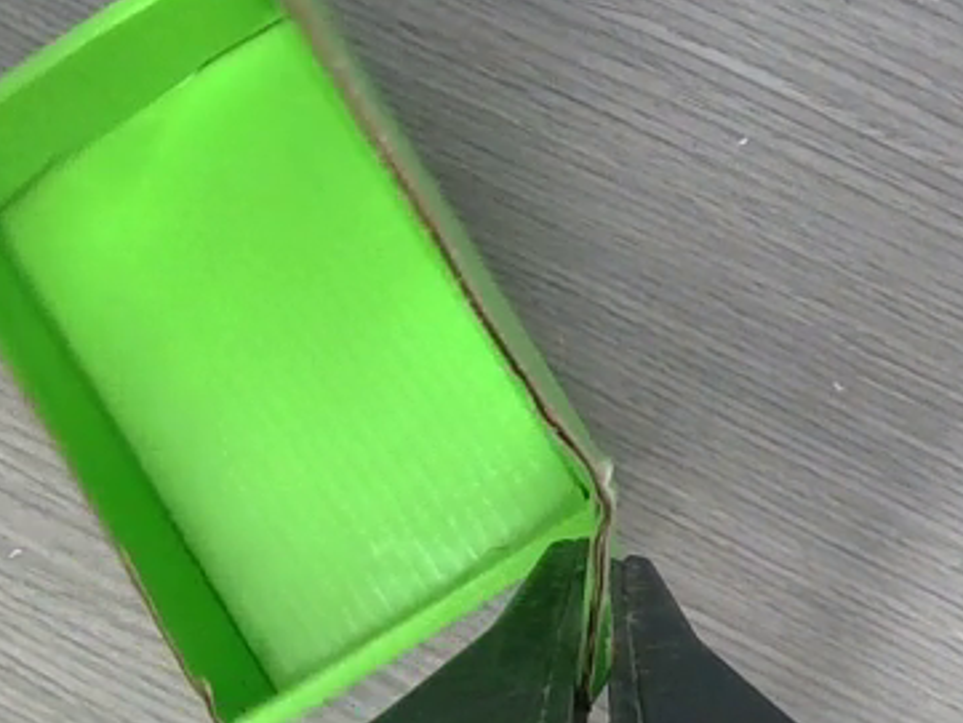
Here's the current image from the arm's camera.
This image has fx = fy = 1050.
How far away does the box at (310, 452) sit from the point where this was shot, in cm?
Roughly 20.8 cm.
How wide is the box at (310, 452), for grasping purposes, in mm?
Roughly 82 mm.
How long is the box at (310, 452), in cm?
Roughly 12.9 cm.
